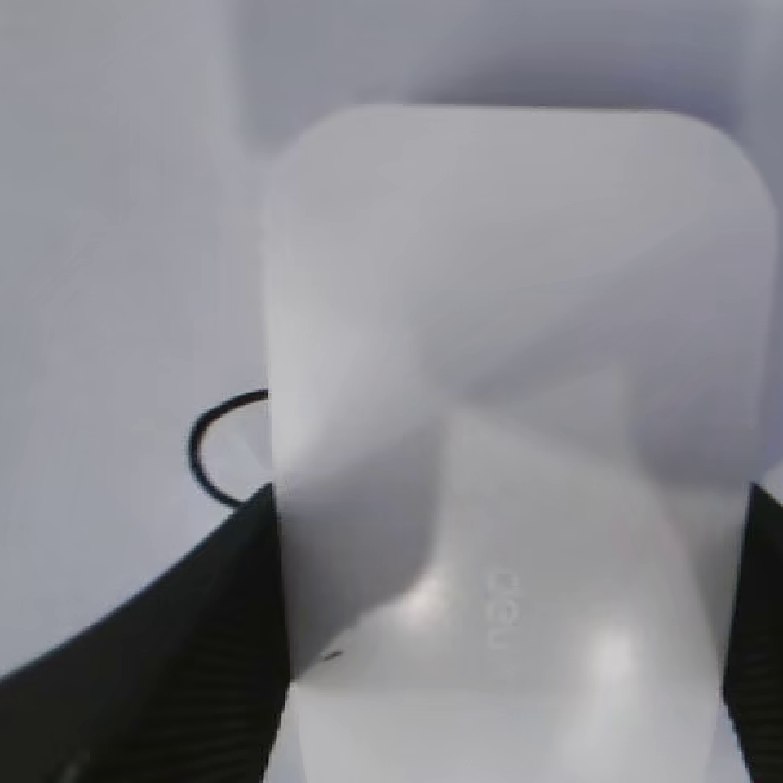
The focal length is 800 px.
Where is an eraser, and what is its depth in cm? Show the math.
Pixel: (516, 424)
Opposite edges: (273, 444), (752, 444)
Apparent size = 752 - 273 = 479 px
Actual size ≈ 6.2 cm
Distance from the camera = focal length * actual size / apparent size = 800 * 6.2 / 479 = 10.4 cm
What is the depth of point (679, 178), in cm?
9.4
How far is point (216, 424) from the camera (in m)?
0.140
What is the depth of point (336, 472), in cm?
10.4
